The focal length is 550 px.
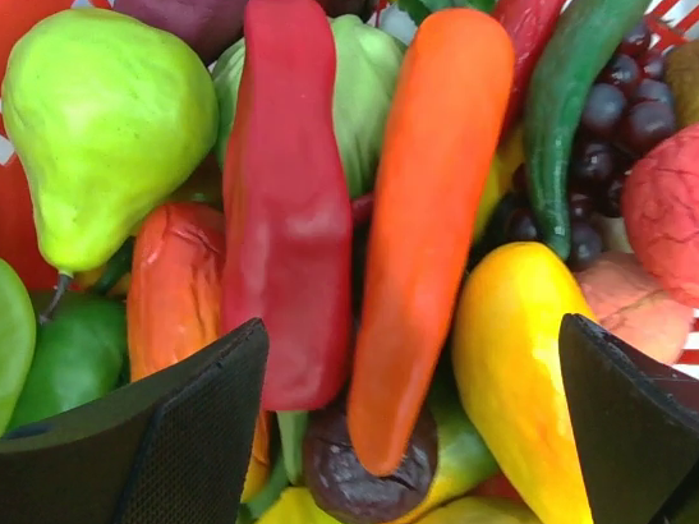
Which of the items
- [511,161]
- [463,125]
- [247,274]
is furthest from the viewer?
[511,161]

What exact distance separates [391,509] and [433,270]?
8.1cm

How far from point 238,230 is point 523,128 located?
125 mm

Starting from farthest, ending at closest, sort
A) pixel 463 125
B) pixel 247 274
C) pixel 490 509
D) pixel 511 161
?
pixel 511 161 → pixel 490 509 → pixel 463 125 → pixel 247 274

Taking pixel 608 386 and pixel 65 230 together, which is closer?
pixel 608 386

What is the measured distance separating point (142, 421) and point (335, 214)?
0.331 ft

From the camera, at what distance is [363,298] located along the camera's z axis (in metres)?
0.183

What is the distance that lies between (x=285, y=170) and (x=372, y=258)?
0.040m

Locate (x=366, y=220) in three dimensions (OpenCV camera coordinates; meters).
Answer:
(0.007, -0.016, 0.206)

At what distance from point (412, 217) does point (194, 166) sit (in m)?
0.085

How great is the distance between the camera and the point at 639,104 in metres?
0.214

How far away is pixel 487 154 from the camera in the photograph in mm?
198

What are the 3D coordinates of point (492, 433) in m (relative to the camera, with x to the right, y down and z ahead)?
(0.050, 0.060, 0.187)

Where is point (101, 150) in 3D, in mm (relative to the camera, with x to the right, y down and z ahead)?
(-79, -36, 188)

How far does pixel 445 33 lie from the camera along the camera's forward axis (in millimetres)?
204

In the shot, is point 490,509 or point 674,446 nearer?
point 674,446

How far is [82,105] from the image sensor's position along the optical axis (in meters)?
0.182

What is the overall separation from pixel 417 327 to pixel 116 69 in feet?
0.412

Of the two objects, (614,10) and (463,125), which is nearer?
(463,125)

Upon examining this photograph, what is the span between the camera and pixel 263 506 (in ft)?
0.697

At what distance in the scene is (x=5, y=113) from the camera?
19.4 centimetres

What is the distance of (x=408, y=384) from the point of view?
0.170 meters

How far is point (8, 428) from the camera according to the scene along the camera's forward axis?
21.2 cm
